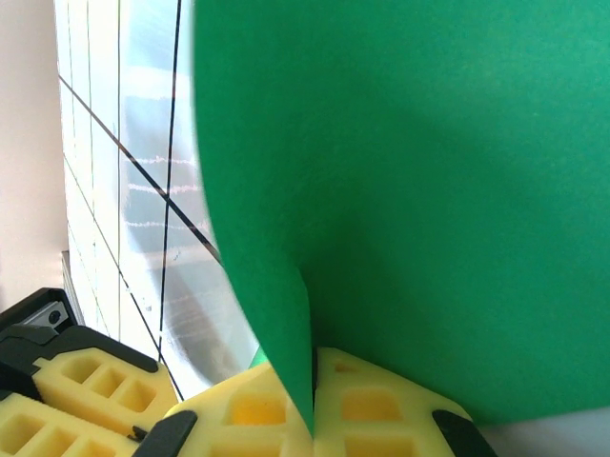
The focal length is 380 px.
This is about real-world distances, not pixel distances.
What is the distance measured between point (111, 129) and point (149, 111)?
3.58 inches

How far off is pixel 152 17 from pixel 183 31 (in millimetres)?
43

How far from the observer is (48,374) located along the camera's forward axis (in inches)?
4.97

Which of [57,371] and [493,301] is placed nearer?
[493,301]

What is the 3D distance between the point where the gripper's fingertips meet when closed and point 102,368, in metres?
0.09

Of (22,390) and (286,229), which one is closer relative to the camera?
(286,229)

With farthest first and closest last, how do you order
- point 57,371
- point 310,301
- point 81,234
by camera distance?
point 81,234 → point 57,371 → point 310,301

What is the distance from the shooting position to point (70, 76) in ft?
1.29

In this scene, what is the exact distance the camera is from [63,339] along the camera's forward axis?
0.14 metres

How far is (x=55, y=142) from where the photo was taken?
574mm

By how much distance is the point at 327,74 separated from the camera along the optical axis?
0.06 metres

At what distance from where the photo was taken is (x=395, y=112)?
64 millimetres

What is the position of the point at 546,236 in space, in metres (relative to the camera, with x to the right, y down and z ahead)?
(0.035, 0.001, 0.054)

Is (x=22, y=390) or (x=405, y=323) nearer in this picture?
(x=405, y=323)

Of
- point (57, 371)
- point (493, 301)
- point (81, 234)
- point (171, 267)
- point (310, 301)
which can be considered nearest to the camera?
point (493, 301)

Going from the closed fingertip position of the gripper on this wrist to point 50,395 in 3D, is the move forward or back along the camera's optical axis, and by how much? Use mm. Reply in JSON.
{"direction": "forward", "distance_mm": 31}

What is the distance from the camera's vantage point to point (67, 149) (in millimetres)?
470

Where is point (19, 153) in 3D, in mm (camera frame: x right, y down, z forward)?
(-427, -118, 558)

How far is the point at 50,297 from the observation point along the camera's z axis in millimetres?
169

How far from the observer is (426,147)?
2.47 inches

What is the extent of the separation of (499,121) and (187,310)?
0.530 feet

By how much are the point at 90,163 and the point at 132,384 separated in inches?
11.27

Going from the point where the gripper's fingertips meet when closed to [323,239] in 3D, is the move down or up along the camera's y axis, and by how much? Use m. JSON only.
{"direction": "up", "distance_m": 0.033}

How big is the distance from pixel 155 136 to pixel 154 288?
89 millimetres

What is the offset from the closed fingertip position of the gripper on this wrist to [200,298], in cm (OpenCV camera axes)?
(-4.8, -0.5, 7.3)

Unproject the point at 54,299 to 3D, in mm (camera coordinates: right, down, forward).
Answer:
(-114, 31, 170)

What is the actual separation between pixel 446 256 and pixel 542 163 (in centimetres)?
2.0
